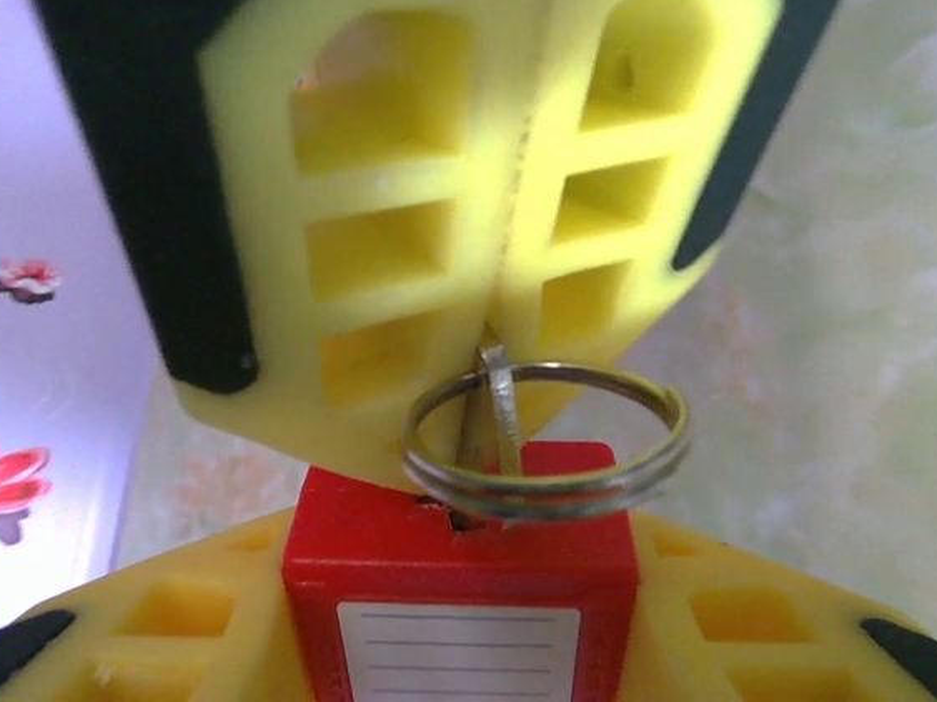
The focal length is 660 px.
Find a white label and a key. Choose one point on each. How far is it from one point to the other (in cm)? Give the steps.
White label: pixel (458, 652), depth ≈ 7.4 cm
Key: pixel (496, 396), depth ≈ 6.0 cm
Gap in the image plane ≈ 3.2 cm
Depth gap = 7.4 - 6.0 = 1.4 cm
Total distance = √(gap in the image plane² + depth gap²) = √(3.2² + 1.4²) = 3.5 cm
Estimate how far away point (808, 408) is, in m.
0.17
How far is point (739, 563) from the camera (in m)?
0.07
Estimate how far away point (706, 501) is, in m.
0.18
